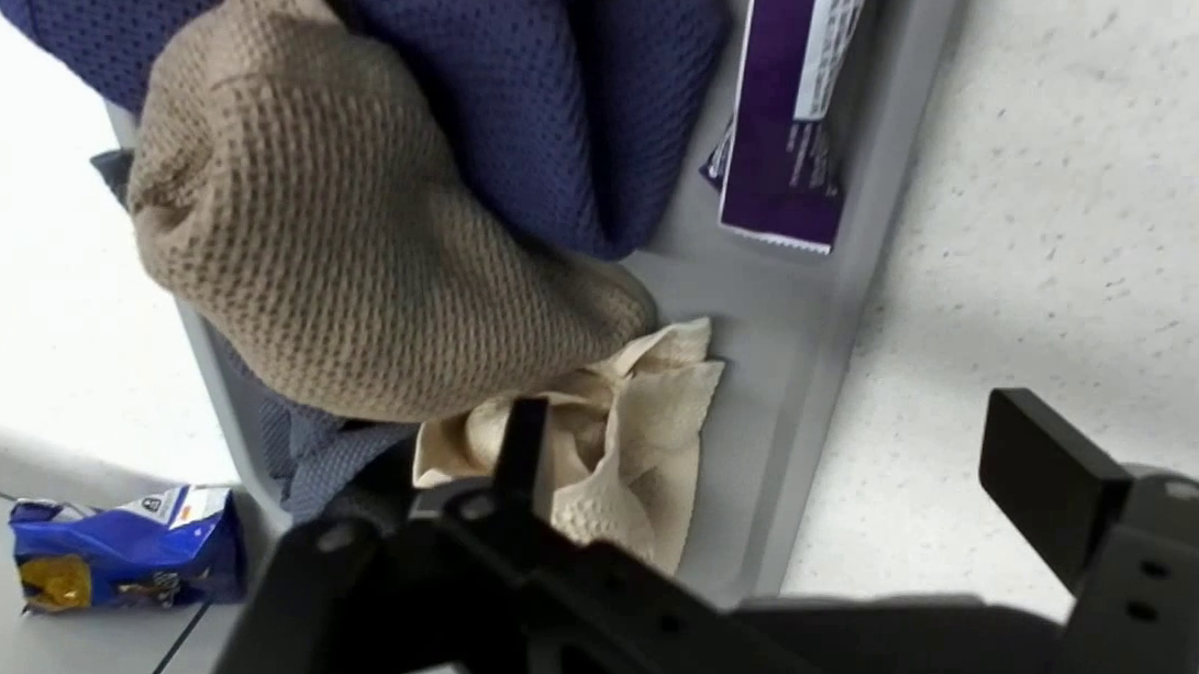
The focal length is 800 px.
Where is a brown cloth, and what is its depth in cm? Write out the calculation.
Position in the image: (392, 313)
Opposite edges: (240, 356), (447, 143)
Span in pixels = √((447 − 240)² + (356 − 143)²) = 297 px
Actual span ≈ 9.4 cm
Distance from the camera = focal length × actual span ÷ span in pixels = 800 × 9.4 ÷ 297 = 25.3 cm
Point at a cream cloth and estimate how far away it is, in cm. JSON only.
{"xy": [632, 401], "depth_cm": 32.1}
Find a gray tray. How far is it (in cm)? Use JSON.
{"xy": [778, 295], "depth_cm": 31.3}
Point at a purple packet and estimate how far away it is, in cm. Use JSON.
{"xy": [768, 168], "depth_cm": 26.0}
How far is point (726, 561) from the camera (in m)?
0.422
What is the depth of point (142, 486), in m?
0.522
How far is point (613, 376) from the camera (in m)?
0.321
